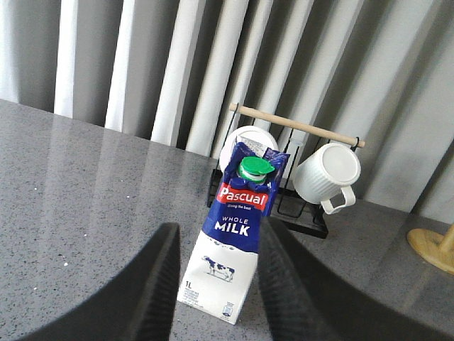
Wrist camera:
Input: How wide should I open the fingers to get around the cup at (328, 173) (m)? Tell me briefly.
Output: The breadth of the cup at (328, 173) is about 0.118 m.
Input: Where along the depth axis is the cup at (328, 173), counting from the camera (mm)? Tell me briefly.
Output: The range from the camera to the cup at (328, 173) is 559 mm.
